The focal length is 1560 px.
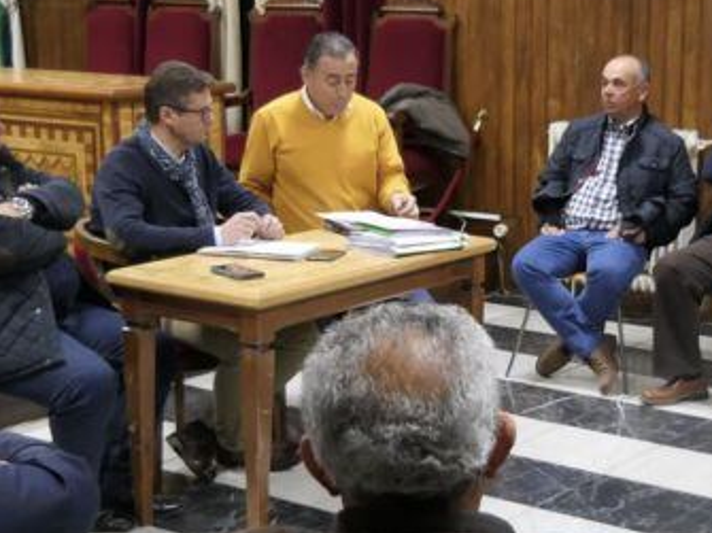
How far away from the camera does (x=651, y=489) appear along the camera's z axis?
4439 millimetres

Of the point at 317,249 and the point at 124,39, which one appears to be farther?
the point at 124,39

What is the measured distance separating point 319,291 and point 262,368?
248 millimetres

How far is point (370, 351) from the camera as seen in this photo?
1.66m

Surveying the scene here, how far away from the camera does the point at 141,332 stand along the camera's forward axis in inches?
164

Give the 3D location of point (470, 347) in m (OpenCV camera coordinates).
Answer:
(0.13, 0.09, 1.70)

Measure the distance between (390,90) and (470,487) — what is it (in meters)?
5.35

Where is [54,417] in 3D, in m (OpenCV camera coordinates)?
(-0.77, 0.39, 4.15)

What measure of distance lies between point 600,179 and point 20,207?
2.42m

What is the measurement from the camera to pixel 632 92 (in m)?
5.60

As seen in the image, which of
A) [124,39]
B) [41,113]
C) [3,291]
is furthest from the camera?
[124,39]

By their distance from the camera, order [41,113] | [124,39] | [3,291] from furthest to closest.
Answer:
[124,39], [41,113], [3,291]

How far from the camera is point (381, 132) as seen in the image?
532 centimetres

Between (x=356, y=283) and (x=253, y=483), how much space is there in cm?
58

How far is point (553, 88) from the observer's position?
22.2 feet

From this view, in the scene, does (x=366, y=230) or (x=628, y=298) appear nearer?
(x=366, y=230)

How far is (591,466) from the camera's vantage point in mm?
4662

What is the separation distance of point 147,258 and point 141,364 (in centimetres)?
40

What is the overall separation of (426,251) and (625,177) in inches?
56.8

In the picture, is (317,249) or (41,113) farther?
(41,113)

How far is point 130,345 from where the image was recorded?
4189mm

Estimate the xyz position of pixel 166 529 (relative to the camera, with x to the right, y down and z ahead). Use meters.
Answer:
(-0.50, 0.71, 4.25)

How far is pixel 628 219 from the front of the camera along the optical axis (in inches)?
220
